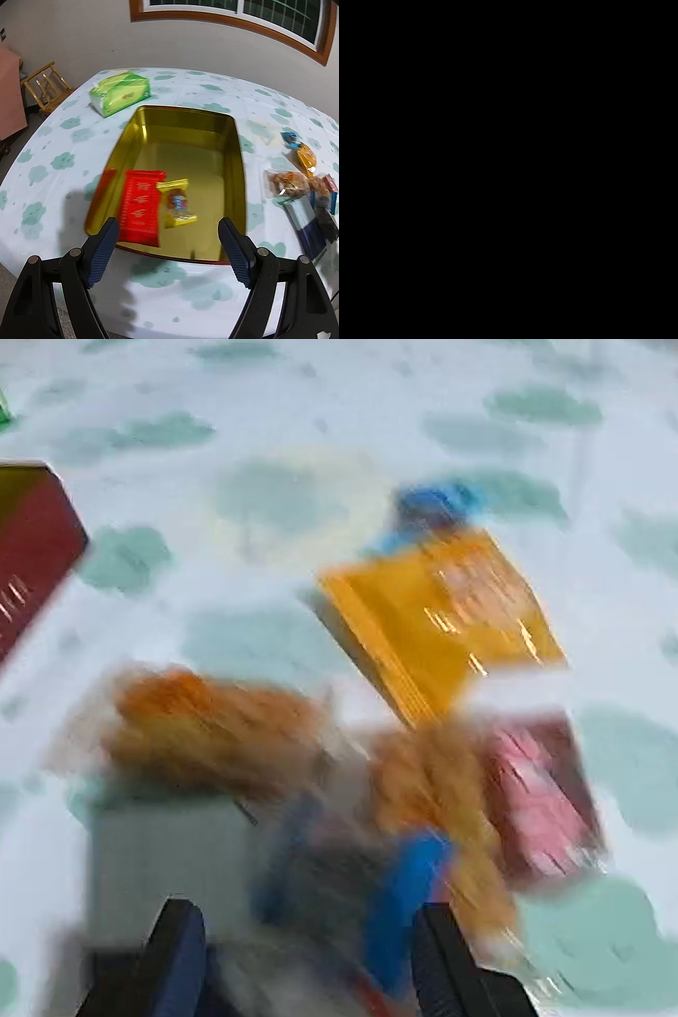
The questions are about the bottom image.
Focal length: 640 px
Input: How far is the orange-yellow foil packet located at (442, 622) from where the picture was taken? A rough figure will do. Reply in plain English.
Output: In this image, the depth of the orange-yellow foil packet located at (442, 622) is roughly 9 inches.
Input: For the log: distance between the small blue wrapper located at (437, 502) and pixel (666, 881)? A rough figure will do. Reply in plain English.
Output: The direct distance between the small blue wrapper located at (437, 502) and pixel (666, 881) works out to 7 inches.
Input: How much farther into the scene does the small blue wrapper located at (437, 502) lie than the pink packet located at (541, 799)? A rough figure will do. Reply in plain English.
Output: Measured from the camera, the small blue wrapper located at (437, 502) sits behind the pink packet located at (541, 799) by 4 inches.
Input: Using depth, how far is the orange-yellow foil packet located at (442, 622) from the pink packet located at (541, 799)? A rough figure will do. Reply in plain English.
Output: The distance of the orange-yellow foil packet located at (442, 622) from the pink packet located at (541, 799) is about 3 inches.
